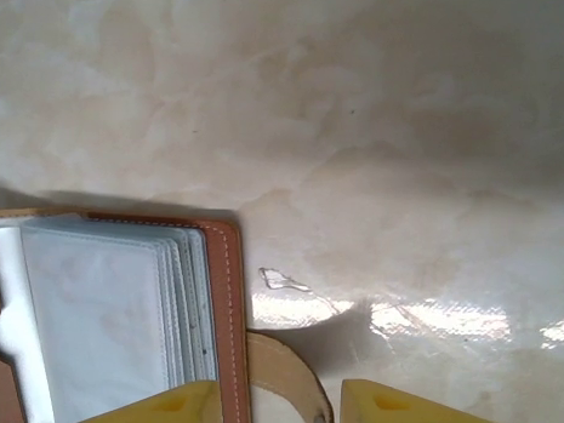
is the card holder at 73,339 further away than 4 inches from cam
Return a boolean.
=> True
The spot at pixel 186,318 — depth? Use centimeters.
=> I'd say 16.0 centimeters.
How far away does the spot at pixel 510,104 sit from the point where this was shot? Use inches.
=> I'd estimate 4.8 inches.
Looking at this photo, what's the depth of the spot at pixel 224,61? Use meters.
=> I'd say 0.142 meters.
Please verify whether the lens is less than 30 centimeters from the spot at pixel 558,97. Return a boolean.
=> True
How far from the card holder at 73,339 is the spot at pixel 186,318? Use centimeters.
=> 4.7 centimeters
